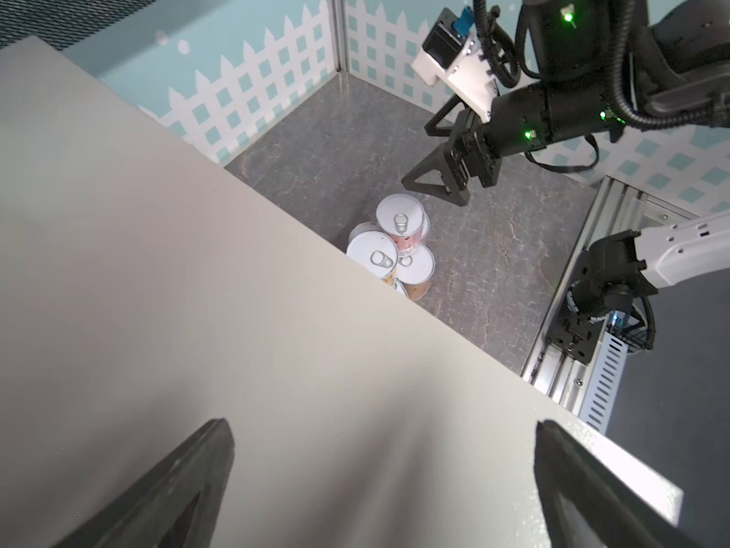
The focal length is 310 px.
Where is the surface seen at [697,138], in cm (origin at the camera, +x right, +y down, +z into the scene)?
(59.3, -22.6, 50.7)

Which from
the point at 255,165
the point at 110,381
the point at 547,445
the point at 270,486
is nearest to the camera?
the point at 547,445

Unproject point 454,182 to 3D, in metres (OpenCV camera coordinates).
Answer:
(0.093, -0.089, 0.310)

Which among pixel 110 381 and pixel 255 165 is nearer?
pixel 110 381

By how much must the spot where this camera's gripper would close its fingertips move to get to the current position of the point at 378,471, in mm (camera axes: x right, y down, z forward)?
(2, 29, 34)

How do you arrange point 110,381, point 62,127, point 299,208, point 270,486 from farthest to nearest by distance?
1. point 299,208
2. point 62,127
3. point 110,381
4. point 270,486

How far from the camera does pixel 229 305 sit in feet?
0.538

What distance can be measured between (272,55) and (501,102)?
2.006 feet

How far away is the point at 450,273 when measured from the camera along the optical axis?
0.557m

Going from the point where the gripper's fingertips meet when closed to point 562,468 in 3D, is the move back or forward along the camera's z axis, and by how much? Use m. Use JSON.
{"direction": "back", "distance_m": 0.018}

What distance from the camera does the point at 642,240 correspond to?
382 mm

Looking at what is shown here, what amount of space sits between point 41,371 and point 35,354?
0.010 meters

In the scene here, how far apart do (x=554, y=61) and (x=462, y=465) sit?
0.851 ft

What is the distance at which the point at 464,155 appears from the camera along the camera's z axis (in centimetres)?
30.5

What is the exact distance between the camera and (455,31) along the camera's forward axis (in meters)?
0.259

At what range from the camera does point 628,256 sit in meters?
0.394

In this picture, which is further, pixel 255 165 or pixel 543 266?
pixel 255 165

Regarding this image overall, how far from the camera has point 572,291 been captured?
0.504m

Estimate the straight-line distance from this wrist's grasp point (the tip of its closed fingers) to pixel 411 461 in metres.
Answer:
0.046

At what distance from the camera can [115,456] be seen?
0.136m

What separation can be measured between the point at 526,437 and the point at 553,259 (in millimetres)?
525

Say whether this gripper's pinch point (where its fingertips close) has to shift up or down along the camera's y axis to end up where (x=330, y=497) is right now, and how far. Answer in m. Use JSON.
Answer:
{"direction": "down", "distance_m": 0.036}

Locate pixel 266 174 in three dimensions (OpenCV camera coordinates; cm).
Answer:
(-21.4, -20.4, 67.5)

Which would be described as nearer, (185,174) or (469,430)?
(469,430)

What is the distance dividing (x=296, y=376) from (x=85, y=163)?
0.201m

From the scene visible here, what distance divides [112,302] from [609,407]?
0.604m

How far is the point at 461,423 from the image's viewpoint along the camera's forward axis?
0.446 ft
